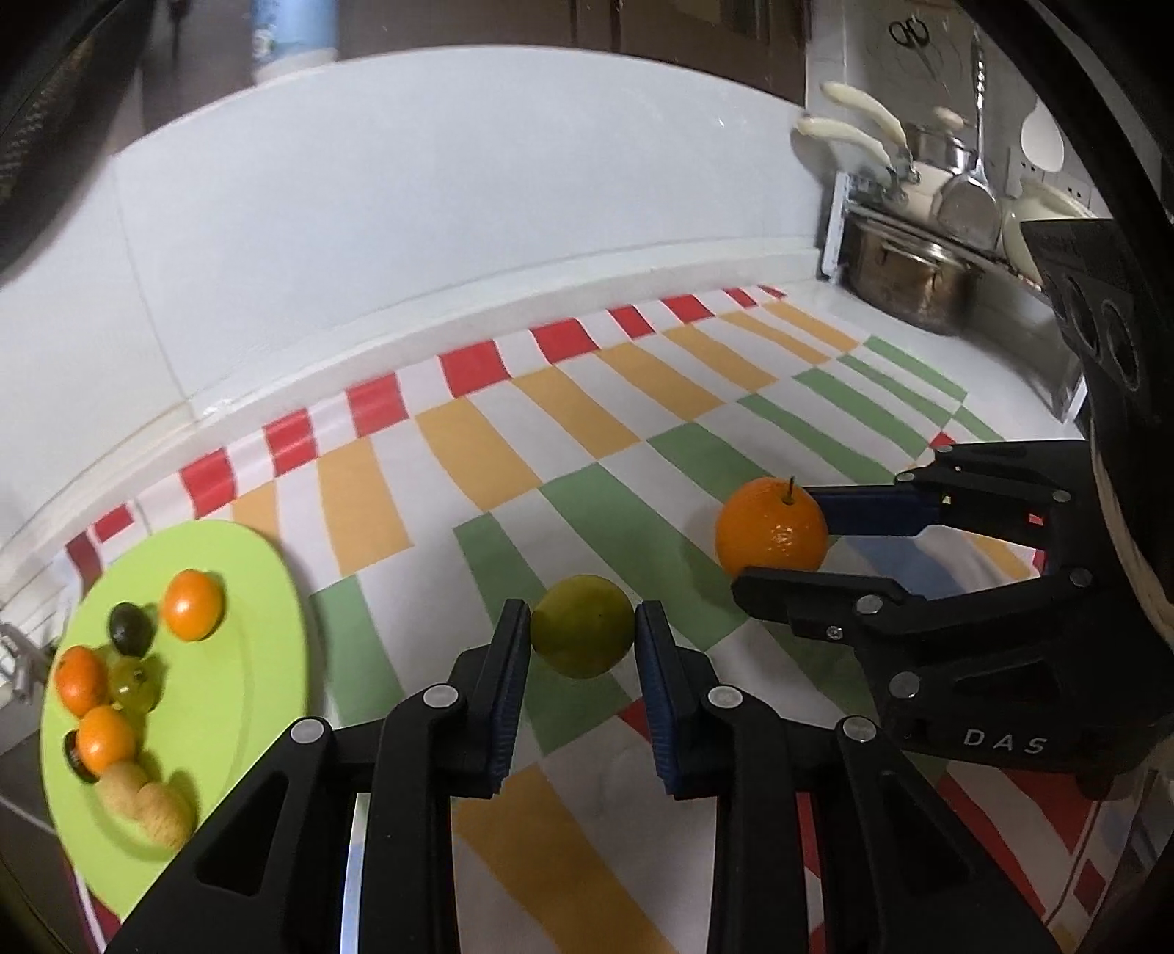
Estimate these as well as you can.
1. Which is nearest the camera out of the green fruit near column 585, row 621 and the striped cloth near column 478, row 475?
The green fruit is in front.
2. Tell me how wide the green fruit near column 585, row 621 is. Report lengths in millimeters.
Approximately 28 mm.
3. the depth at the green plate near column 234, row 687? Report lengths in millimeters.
It's about 139 mm away.
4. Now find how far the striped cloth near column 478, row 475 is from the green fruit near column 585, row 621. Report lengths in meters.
roughly 0.143 m
